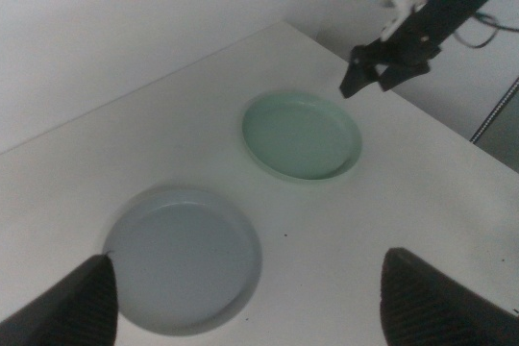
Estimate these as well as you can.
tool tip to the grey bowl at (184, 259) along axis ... 14 in
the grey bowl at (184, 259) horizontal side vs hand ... Left
